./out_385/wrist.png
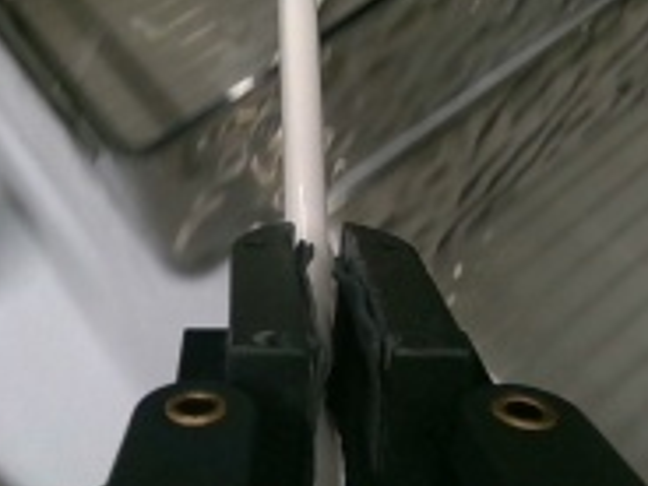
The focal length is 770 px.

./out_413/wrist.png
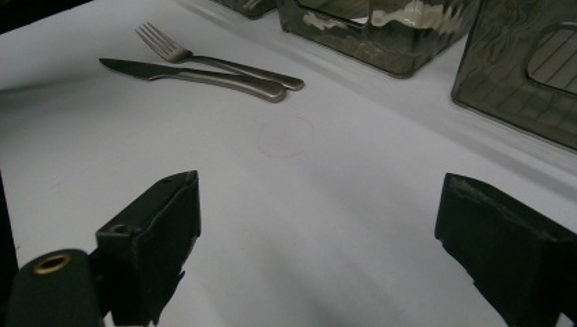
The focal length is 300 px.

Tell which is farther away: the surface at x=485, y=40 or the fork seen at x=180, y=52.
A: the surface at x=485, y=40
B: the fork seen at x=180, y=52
B
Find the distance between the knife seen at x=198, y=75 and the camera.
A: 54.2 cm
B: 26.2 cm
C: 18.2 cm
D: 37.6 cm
B
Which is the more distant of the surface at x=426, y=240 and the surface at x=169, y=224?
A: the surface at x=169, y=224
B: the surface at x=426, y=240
B
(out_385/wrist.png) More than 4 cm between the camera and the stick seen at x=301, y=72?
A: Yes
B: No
A
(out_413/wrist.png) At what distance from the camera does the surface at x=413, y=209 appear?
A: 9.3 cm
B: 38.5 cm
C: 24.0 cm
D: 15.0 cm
D
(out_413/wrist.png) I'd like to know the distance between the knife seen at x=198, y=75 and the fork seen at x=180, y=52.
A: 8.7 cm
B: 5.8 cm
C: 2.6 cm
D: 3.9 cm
B
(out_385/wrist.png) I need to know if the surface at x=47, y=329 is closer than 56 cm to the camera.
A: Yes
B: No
A
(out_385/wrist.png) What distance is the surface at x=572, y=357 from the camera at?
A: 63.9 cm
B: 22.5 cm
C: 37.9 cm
B
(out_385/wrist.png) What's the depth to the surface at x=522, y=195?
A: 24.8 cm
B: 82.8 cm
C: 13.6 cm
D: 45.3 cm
A
